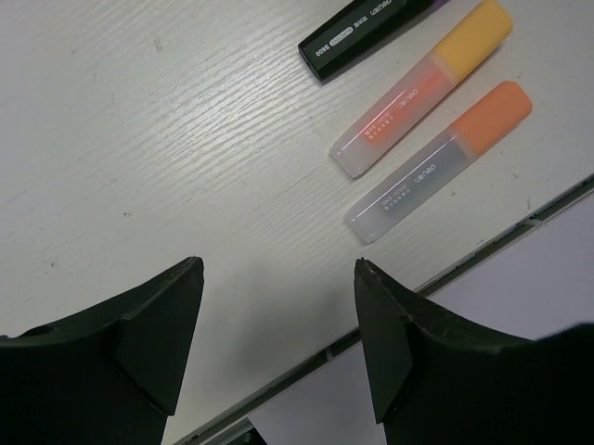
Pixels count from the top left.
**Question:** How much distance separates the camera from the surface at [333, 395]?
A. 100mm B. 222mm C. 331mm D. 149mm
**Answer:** B

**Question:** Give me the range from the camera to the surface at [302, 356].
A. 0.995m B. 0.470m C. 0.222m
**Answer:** C

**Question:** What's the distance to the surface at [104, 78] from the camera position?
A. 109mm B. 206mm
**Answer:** B

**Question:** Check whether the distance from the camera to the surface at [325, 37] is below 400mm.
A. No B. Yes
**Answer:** B

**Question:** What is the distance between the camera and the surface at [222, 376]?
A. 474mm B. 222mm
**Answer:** B

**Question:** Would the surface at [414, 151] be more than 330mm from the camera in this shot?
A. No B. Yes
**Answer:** A

